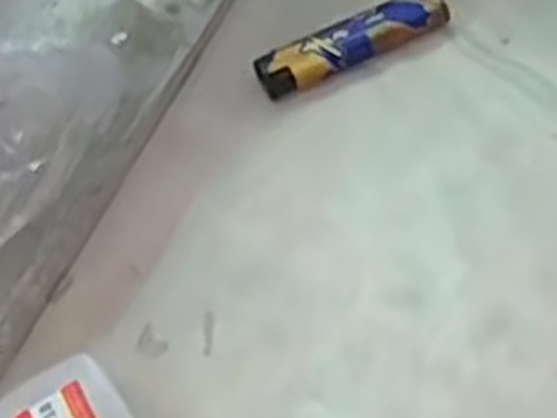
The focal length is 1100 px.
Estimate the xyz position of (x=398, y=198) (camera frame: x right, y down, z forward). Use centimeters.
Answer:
(4.5, -0.4, 42.4)

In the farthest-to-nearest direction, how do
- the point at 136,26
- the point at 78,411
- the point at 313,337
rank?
the point at 136,26 → the point at 313,337 → the point at 78,411

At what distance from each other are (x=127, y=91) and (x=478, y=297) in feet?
0.504

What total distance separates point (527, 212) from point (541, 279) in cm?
2.6

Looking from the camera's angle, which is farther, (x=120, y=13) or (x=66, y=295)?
(x=120, y=13)

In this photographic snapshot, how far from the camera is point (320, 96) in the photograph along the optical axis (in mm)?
440

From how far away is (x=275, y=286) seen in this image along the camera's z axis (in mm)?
408

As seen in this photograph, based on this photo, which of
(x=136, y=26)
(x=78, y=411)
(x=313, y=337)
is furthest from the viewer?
(x=136, y=26)

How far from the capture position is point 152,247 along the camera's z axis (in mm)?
415

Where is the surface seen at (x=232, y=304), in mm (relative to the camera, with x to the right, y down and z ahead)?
(-17, 35, 404)

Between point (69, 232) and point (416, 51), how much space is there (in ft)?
0.514

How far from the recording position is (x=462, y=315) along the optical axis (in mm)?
400

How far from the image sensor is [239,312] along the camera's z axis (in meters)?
0.403

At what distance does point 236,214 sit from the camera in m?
0.421

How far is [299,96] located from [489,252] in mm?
95

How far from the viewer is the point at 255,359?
0.394m

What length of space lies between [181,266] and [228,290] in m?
0.020

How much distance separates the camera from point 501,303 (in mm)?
401

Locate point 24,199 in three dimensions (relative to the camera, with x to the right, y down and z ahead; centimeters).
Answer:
(-8.7, -0.3, 37.2)

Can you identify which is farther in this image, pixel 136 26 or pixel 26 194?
pixel 136 26

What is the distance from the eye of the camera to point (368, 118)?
1.432 ft

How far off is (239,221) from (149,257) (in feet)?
0.121
